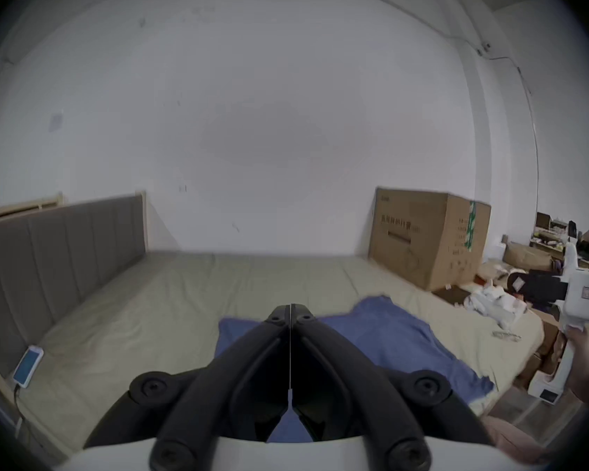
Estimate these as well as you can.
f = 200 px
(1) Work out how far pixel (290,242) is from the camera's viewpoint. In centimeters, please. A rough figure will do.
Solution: 125
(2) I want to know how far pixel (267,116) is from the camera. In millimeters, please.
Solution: 1039
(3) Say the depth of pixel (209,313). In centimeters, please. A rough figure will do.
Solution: 58
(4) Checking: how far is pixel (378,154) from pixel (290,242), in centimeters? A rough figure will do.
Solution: 87
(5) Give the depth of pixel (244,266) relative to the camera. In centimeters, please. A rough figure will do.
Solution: 100
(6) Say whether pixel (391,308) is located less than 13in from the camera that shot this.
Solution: No
